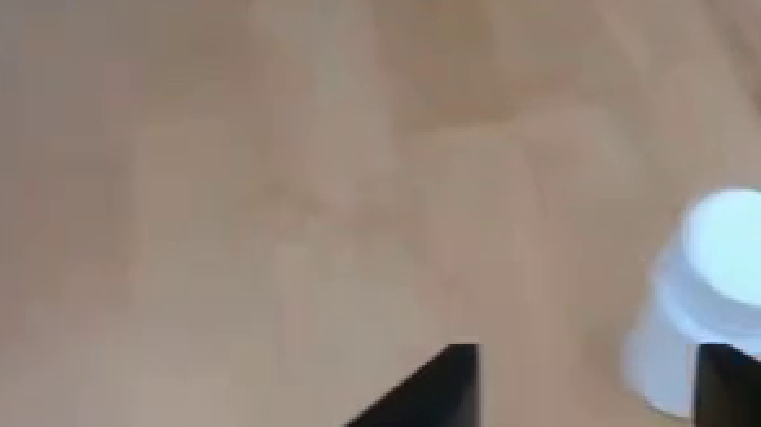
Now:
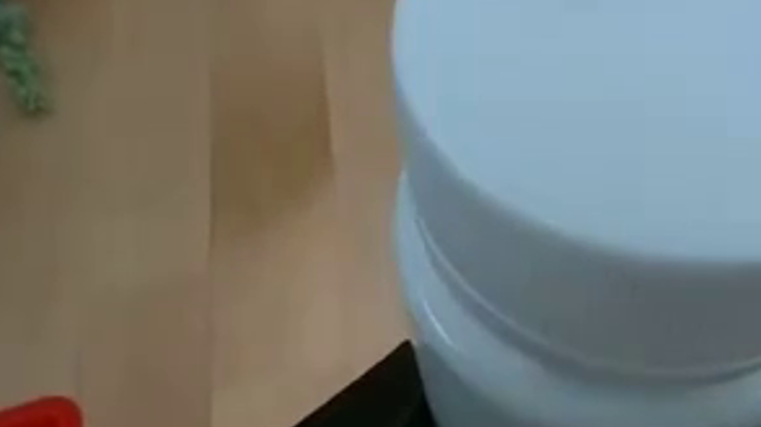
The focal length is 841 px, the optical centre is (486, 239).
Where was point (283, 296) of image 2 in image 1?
out of view
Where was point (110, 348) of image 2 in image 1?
out of view
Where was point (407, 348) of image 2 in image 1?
on the gripper
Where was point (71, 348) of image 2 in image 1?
out of view
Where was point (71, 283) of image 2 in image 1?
out of view
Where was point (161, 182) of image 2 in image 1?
out of view
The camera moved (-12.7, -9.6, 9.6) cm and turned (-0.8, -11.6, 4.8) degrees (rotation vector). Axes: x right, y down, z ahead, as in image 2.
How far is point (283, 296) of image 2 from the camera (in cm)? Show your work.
Same point in image 1: out of view, so can't triangulate
Depth by eye ≈ 27.9 cm
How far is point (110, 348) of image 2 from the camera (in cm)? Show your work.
Same point in image 1: out of view, so can't triangulate
Depth by eye ≈ 27.9 cm
